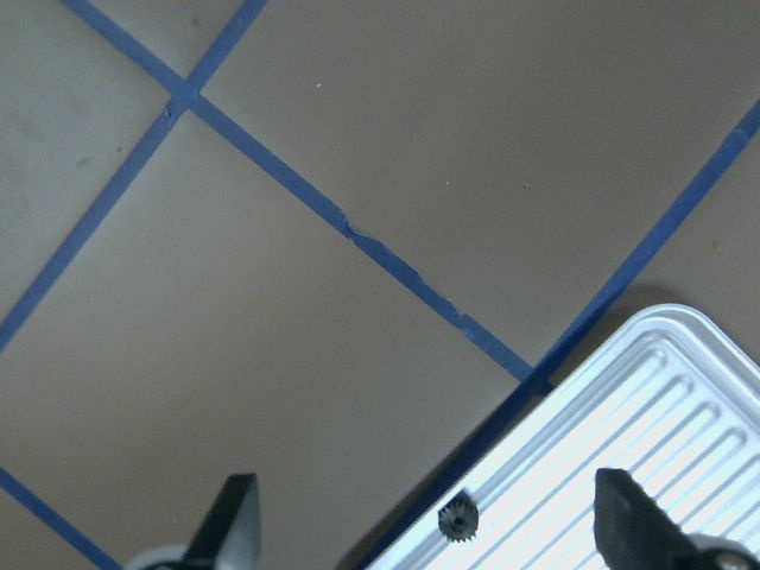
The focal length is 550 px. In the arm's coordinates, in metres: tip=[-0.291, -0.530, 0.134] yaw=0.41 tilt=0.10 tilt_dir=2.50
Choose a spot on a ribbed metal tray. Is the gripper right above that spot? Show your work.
Ribbed metal tray: pixel (660, 406)
Spot straight below the gripper: (418, 384)
Gap right in the image ≈ 0.127 m
Gap up in the image ≈ -0.014 m
Image right, in the arm's axes = (cos(yaw), sin(yaw)) = (cos(0.41), sin(0.41)) = (0.917, 0.399)
Image up, in the arm's axes = (-sin(yaw), cos(yaw)) = (-0.399, 0.917)
Move = gap right × image right + gap up × image up = 0.127 × (0.917, 0.399) + (-0.014) × (-0.399, 0.917) = (0.122, 0.038) m
New position = tip + move = (-0.291, -0.530) + (0.122, 0.038) = (-0.169, -0.492) m
Distance to move = √(0.122² + 0.038²) = 0.128 m
Lined up (within 0.02 m)? 0.128 ≥ 0.02, so no
